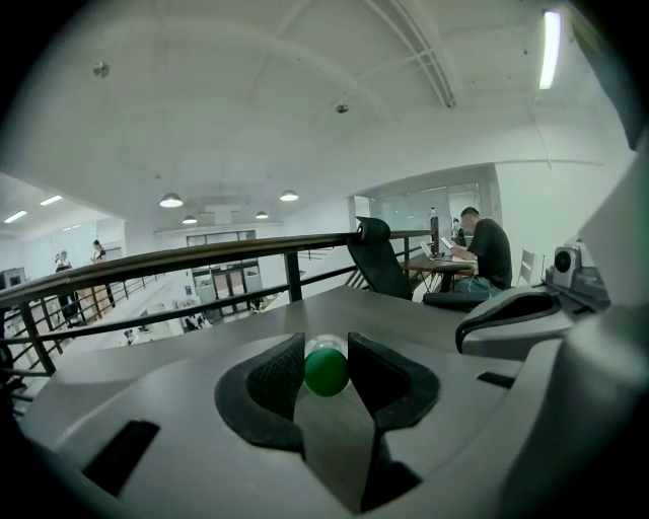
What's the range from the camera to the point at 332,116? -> 2.55 metres
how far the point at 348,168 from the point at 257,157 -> 2.52 metres
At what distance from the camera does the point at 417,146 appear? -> 2.55 metres
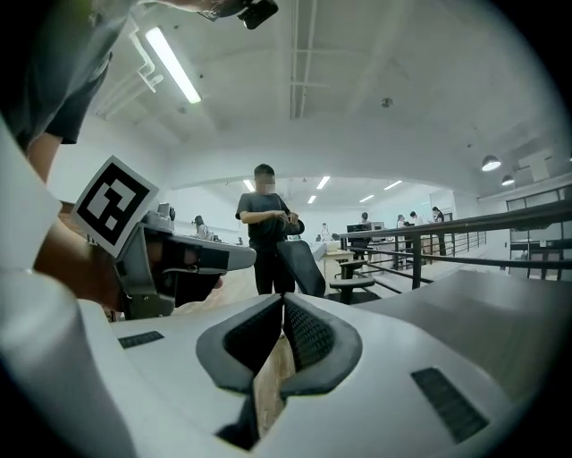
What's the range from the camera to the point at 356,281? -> 0.65 metres
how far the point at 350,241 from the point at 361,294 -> 1.62 metres
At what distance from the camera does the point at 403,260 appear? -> 2.54 metres
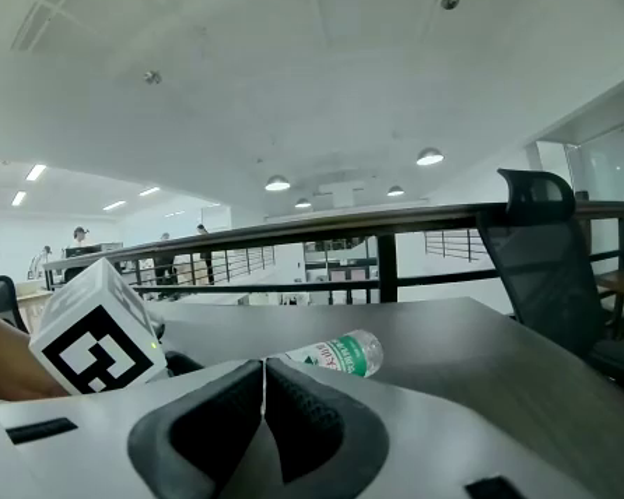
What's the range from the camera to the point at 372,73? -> 2.94 metres
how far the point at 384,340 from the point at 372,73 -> 4.05 metres
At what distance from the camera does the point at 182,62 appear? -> 1.95 metres
